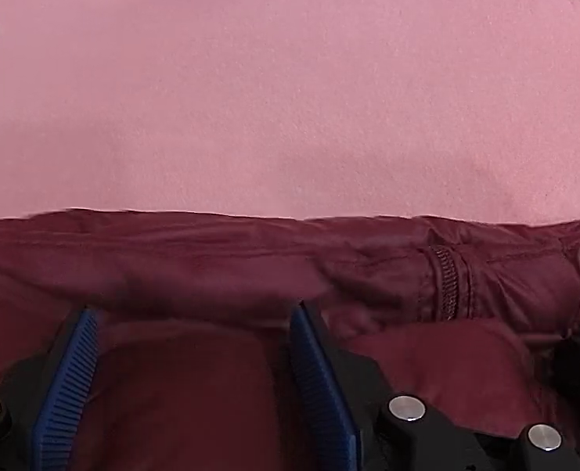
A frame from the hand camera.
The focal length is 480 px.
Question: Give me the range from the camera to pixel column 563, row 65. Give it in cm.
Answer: ~25.7 cm

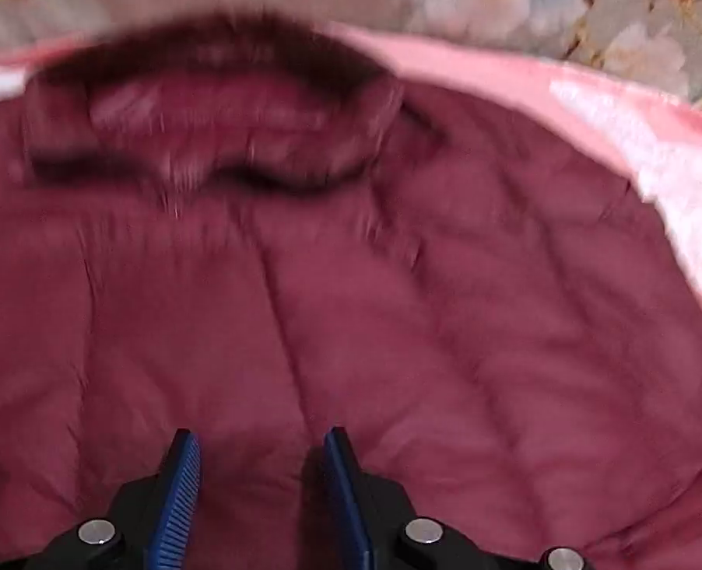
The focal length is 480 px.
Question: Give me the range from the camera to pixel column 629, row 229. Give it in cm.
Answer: ~22.3 cm

